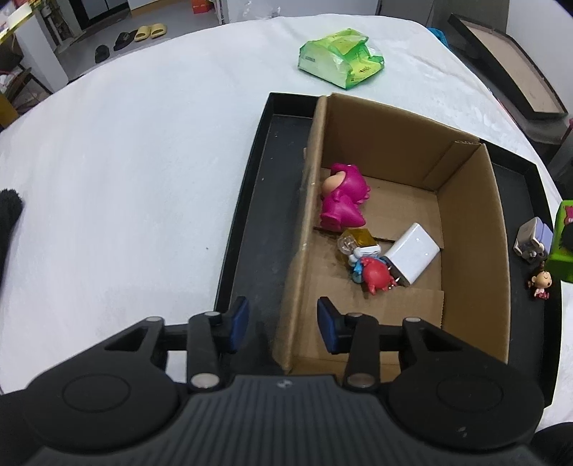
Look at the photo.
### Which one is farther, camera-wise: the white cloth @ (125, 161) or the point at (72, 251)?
The white cloth @ (125, 161).

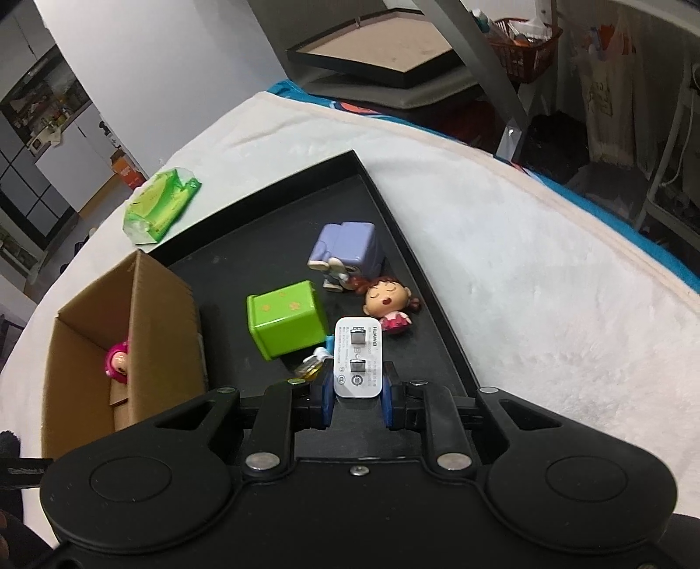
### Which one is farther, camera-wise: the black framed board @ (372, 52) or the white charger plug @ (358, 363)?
The black framed board.

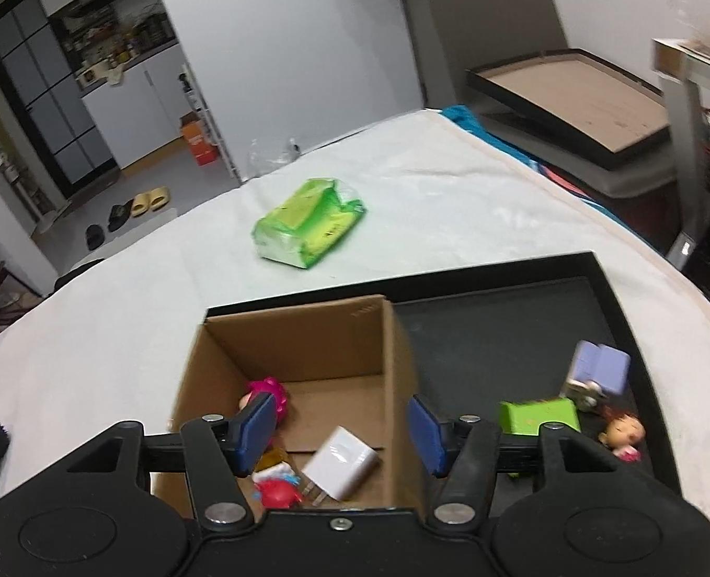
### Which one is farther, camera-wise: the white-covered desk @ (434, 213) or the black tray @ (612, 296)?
The white-covered desk.

